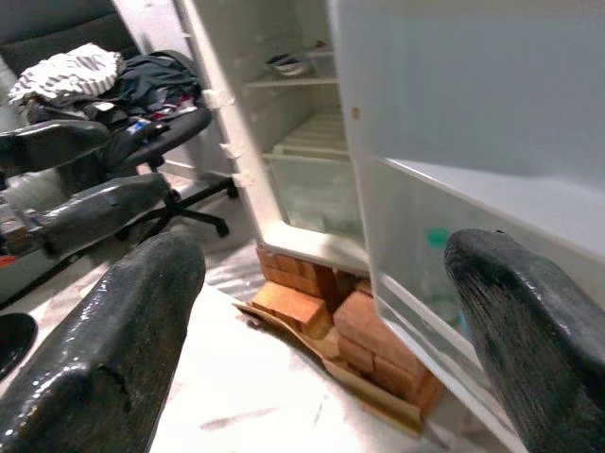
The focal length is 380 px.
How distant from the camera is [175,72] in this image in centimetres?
139.9

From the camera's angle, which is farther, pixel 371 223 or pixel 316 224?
pixel 316 224

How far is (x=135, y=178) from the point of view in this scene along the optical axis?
0.26 meters

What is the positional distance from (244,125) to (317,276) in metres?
0.44

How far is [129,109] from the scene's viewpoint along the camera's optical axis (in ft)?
4.32

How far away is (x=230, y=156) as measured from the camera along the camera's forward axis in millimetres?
910

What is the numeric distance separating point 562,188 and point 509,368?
0.34m

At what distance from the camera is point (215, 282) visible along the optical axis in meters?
1.34

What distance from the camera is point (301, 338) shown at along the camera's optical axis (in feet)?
3.15

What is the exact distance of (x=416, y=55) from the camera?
416 millimetres

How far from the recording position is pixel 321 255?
3.132 feet

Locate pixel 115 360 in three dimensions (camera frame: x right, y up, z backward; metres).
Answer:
(-0.028, -0.021, -0.058)

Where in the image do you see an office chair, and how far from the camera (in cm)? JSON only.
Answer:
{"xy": [166, 127], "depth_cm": 132.1}

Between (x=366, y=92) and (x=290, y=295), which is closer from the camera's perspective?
(x=366, y=92)

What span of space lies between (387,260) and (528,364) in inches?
22.34

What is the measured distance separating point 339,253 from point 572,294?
883 mm

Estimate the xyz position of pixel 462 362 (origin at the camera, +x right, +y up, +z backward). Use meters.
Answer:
(0.231, -0.198, -0.536)

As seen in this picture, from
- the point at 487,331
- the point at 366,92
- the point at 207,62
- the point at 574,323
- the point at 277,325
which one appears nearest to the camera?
the point at 574,323
